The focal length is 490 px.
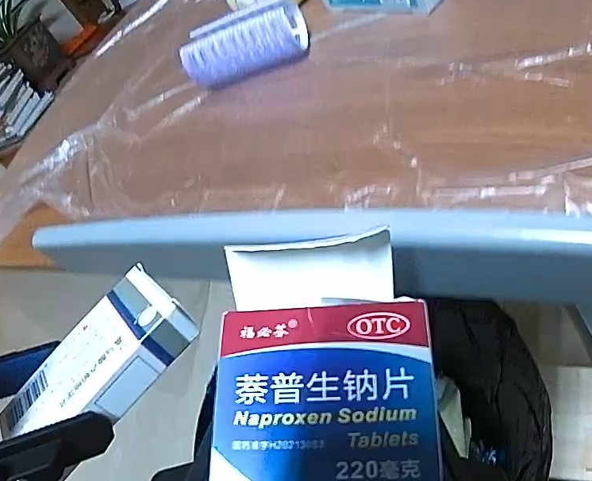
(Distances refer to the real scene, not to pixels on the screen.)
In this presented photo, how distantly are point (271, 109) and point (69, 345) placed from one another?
15.9cm

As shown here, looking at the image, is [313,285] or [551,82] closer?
[313,285]

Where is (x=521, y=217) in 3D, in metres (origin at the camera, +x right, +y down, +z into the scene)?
(0.067, -0.008, 0.135)

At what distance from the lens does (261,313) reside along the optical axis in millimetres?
108

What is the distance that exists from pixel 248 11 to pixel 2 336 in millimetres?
1966

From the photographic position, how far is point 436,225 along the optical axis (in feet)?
0.483

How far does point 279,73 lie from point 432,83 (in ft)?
0.327

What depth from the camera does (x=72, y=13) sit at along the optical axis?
187.0cm

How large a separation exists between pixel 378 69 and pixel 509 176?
4.12 inches

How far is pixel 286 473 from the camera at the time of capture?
85 millimetres

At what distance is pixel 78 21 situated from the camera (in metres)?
1.906

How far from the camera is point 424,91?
21.7 cm

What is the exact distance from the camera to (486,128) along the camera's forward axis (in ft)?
0.616

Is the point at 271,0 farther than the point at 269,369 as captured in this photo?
Yes

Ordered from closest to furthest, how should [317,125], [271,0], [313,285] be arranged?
[313,285], [317,125], [271,0]

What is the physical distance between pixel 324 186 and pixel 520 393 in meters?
0.165

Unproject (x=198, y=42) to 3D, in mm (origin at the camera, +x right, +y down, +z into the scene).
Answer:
(-61, -124, 283)

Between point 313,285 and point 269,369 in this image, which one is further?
point 313,285

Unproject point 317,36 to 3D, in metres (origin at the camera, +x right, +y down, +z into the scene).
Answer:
(0.012, -0.128, 0.289)

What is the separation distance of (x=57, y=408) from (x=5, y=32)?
6.352 feet

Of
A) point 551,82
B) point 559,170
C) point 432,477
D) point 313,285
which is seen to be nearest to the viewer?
point 432,477

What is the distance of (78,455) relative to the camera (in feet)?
0.476

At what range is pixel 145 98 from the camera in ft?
1.136
